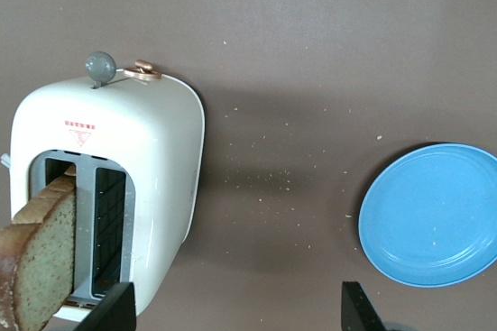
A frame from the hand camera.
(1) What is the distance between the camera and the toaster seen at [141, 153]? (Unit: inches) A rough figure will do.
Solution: 11 inches.
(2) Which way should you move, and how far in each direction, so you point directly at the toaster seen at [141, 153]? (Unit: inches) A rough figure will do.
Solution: Left 3 inches; up 2 inches.
